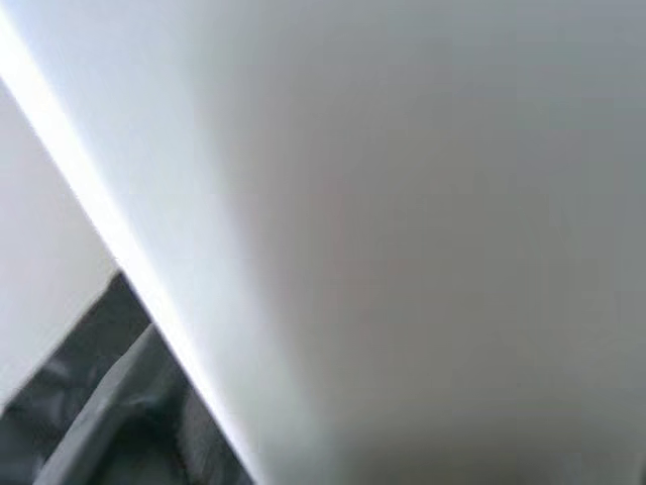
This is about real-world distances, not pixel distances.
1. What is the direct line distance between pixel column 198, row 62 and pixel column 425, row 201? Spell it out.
four centimetres
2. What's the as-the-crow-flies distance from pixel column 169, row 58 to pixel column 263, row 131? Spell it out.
two centimetres
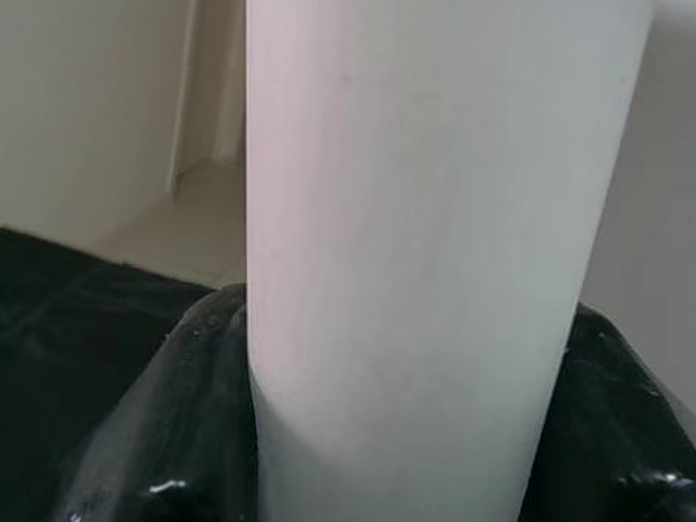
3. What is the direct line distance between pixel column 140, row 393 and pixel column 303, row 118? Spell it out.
three centimetres
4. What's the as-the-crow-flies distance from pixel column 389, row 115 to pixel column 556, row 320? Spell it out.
three centimetres
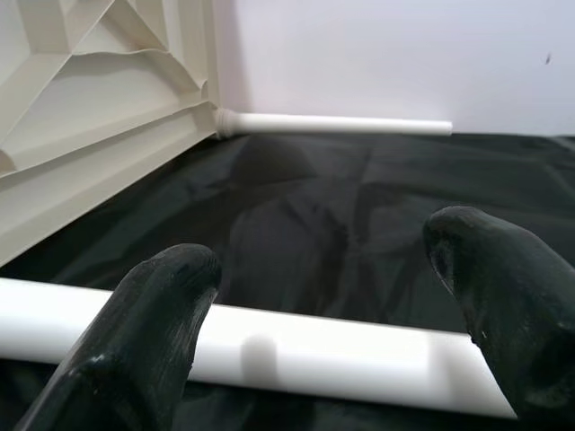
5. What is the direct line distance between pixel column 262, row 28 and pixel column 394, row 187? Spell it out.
forty centimetres
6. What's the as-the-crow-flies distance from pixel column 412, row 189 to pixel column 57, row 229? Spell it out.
thirty centimetres
